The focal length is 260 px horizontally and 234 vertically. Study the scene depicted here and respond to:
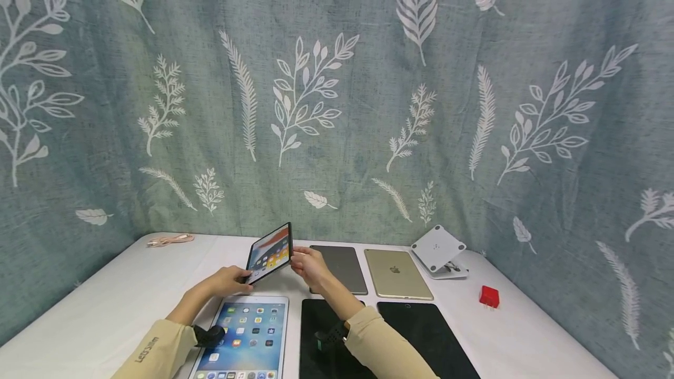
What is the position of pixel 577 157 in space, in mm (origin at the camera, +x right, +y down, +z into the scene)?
(513, -72, 540)

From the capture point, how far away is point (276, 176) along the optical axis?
0.687 metres

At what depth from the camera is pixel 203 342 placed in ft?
1.312

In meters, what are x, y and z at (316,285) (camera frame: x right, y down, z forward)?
(-0.023, 0.200, 0.484)

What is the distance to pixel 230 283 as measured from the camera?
18.81 inches

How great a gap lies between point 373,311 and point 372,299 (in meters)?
0.182

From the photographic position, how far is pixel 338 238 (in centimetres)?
79.5

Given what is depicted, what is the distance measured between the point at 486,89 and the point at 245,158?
63.4 cm

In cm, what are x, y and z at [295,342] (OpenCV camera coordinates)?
(-5.8, 29.4, 44.8)

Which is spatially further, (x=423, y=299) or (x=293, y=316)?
(x=423, y=299)

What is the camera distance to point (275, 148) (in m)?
0.654

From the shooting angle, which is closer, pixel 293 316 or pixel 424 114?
pixel 293 316

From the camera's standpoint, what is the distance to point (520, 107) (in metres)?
0.636

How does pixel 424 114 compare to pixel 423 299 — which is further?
pixel 424 114

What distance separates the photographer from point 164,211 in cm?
72.4

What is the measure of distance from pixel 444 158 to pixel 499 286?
1.284 feet

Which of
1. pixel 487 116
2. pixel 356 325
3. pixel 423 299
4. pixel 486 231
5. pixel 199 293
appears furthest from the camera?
pixel 486 231

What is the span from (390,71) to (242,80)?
13.42 inches

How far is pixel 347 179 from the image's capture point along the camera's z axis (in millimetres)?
723

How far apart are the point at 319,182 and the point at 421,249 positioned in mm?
362

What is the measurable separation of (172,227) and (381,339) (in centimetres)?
66.5

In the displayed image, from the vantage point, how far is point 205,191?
2.324 ft

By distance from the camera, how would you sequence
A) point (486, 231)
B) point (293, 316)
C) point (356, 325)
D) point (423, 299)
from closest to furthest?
point (356, 325) < point (293, 316) < point (423, 299) < point (486, 231)
